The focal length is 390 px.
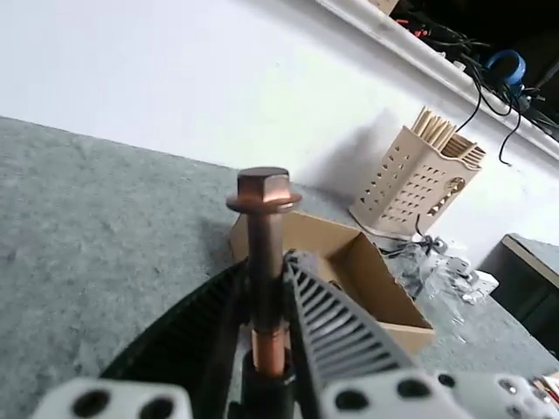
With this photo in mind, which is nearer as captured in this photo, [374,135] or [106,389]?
[106,389]

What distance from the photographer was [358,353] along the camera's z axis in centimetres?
8.6

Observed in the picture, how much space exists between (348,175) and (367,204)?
0.241 feet

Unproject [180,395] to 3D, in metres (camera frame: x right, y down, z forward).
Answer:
(-0.018, 0.033, 0.070)

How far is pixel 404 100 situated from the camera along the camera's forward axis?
2.109ft

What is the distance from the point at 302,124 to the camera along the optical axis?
572mm

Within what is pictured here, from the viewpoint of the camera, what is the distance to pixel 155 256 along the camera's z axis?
32.6 cm

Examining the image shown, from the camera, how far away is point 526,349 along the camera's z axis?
52.4 centimetres

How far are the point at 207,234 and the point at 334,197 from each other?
330mm

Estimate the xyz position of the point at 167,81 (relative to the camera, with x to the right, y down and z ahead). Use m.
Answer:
(-0.126, -0.144, 0.443)

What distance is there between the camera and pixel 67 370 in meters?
0.215

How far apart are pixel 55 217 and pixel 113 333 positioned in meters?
0.117

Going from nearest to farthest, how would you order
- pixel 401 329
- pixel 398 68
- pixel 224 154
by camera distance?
pixel 401 329 < pixel 224 154 < pixel 398 68

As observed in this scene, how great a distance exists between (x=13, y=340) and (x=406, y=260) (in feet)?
1.562

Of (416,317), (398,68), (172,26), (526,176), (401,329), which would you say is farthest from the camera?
(526,176)

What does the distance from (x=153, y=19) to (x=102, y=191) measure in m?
0.182

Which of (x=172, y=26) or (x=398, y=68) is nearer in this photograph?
(x=172, y=26)

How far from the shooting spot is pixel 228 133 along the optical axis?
0.522m

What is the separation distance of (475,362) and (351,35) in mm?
425

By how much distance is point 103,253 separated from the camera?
0.301 m

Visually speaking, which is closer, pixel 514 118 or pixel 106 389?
pixel 106 389

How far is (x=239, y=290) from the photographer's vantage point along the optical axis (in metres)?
0.110

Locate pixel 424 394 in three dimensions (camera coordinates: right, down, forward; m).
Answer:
(0.026, 0.034, 0.072)
